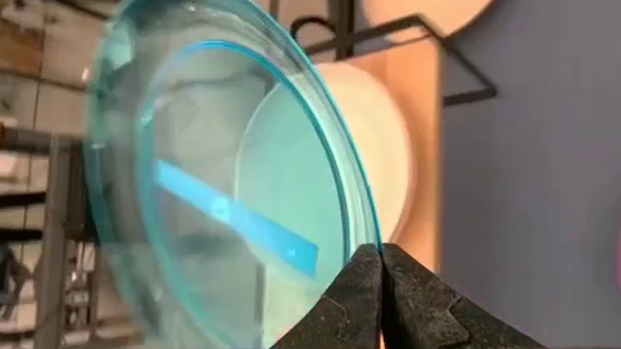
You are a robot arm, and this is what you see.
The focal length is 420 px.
How far is pixel x=28, y=229 away from pixel x=208, y=230?
1) 291.1 centimeters
2) 481.0 centimeters
1
What distance is pixel x=208, y=230 from the camera at?
1) 31.9 centimeters
2) 55.0 centimeters
3) 18.5 centimeters
4) 95.0 centimeters
3
depth from camera for pixel x=175, y=80
1) 18.5 centimeters
2) 10.4 centimeters
3) 5.8 centimeters
4) 3.3 centimeters
1
Distance of pixel x=608, y=100 relative to pixel x=207, y=148?
1) 13.9 centimeters
2) 38.0 centimeters
3) 23.0 centimeters
4) 62.8 centimeters
2
how far behind pixel x=608, y=100, depth-wise, is pixel x=28, y=229?
1) 142.3 centimeters
2) 222.1 centimeters
2
Looking at this photo, what's the depth of pixel x=8, y=226?
1) 409.1 centimeters
2) 97.7 centimeters
3) 157.5 centimeters
4) 253.8 centimeters
4
Is pixel x=76, y=313 less than 630 centimeters from the camera?
1) No
2) Yes
2
